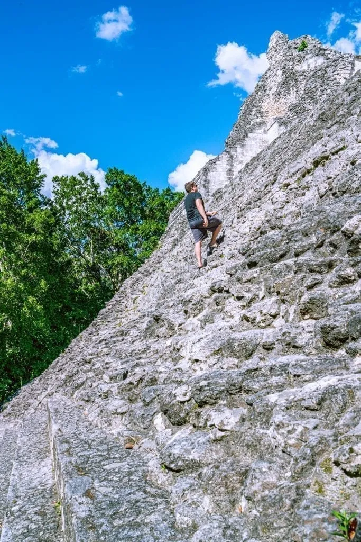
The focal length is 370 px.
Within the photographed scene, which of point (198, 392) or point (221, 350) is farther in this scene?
point (221, 350)

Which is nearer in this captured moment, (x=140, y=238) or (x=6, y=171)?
(x=6, y=171)

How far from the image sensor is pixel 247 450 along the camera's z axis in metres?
2.22

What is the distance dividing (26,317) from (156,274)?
8.01 m

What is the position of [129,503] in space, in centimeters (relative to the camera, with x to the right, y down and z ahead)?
(-31, 142, 227)

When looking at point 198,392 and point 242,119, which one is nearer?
point 198,392

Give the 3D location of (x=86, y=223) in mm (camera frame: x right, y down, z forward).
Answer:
(-6036, -3052, 24047)

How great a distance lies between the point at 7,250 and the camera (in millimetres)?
17391

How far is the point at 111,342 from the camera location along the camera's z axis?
7.25 metres

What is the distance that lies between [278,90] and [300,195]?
13.8 meters

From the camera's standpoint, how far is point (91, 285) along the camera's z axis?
78.4ft

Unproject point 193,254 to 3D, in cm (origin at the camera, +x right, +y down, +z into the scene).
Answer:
(31, -38, 872)

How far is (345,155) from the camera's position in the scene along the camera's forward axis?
533 cm

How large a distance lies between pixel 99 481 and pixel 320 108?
333 inches

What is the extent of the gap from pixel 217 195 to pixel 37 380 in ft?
26.9

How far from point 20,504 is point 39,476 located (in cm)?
57

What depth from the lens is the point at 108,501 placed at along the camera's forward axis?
2340mm

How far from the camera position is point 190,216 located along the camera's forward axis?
6934 mm

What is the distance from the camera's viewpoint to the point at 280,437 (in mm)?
2051

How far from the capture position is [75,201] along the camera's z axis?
77.7 feet

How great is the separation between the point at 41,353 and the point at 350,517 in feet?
66.2

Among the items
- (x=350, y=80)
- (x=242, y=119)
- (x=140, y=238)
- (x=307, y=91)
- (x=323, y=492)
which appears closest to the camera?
(x=323, y=492)

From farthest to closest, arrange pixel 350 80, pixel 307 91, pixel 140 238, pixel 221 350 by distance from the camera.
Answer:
pixel 140 238 → pixel 307 91 → pixel 350 80 → pixel 221 350
